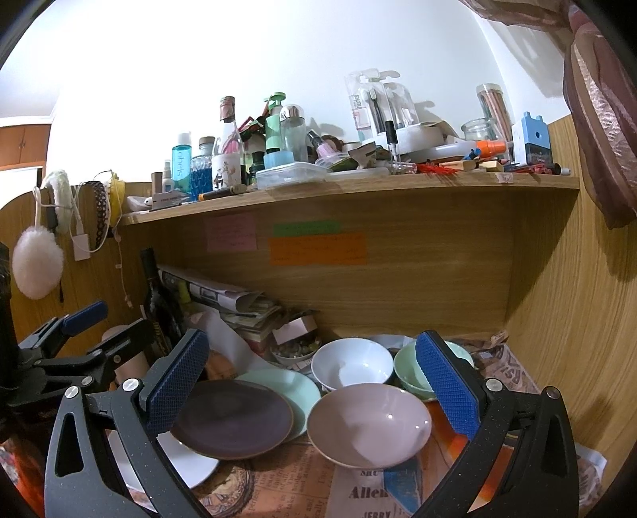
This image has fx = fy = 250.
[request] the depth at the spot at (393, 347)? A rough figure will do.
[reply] about 48 cm
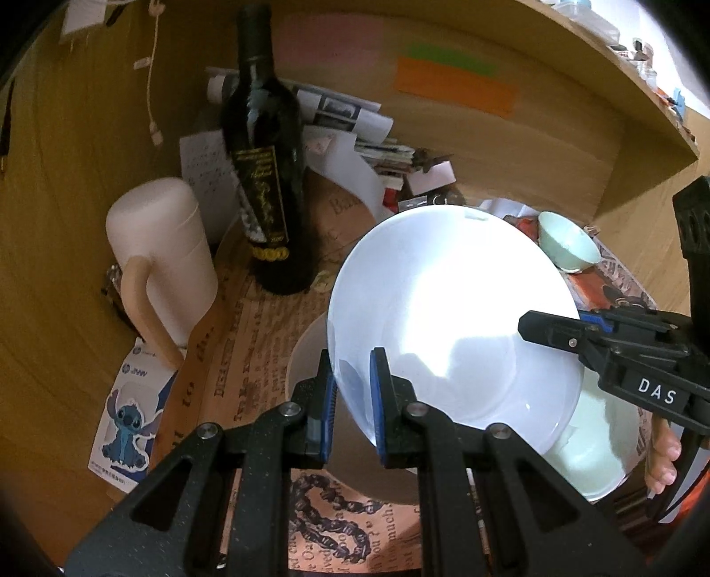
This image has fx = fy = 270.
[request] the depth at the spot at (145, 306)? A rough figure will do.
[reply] about 13 cm
